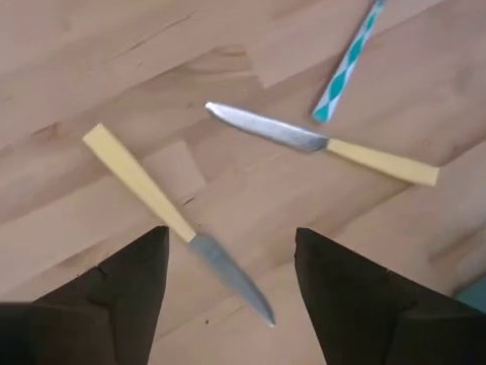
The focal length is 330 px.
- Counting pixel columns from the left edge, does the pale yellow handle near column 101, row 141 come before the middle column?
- Yes.
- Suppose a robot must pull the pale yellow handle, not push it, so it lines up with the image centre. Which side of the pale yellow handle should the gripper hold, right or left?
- Right.
